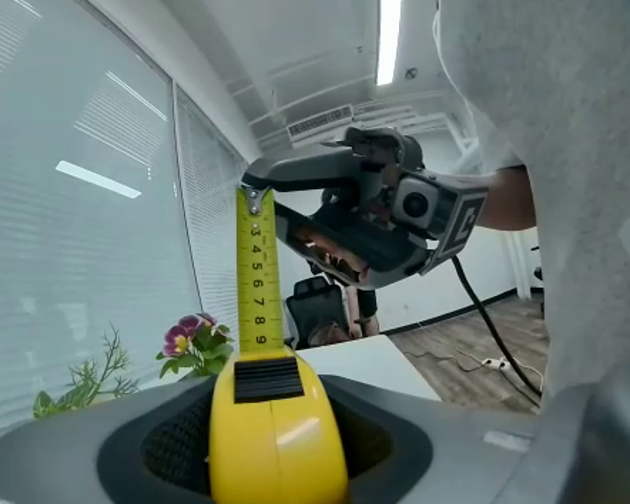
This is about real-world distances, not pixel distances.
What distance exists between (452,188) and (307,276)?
285.9 cm

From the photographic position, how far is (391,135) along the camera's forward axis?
16.5 cm

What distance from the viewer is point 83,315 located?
0.964 feet

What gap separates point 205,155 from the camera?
1191mm

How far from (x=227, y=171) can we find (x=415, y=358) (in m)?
2.390

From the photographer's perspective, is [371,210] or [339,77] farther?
[339,77]

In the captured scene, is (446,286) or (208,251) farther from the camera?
(446,286)

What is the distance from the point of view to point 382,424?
0.206 ft

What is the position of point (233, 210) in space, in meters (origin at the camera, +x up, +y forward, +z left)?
(0.290, 1.362, 0.537)

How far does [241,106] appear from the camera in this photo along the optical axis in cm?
244.6

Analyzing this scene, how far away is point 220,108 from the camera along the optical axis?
170.8cm

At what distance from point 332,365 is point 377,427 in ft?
1.131

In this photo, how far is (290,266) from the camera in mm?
2677

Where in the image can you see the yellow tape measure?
(275,456)

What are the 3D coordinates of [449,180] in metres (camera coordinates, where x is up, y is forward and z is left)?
(0.051, 0.143, -0.095)

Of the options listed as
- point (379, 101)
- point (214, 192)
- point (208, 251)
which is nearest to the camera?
point (208, 251)

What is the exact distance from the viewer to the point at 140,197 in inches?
22.50

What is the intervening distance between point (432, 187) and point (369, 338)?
1.444 feet
